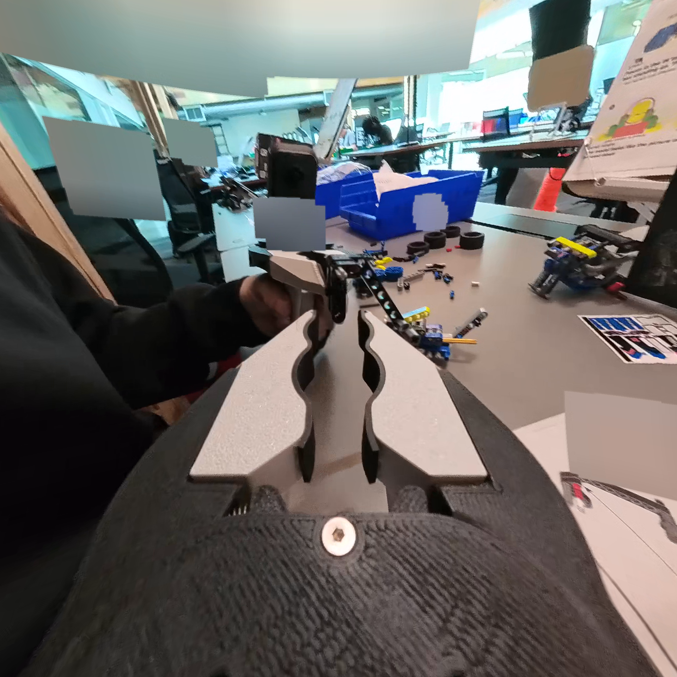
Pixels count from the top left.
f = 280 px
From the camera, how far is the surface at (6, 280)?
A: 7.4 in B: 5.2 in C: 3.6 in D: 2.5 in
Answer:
A
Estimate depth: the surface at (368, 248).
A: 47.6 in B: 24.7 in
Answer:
B
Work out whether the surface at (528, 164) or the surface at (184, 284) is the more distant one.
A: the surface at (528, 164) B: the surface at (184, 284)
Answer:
A
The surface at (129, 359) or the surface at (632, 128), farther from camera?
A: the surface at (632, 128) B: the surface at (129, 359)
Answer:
A
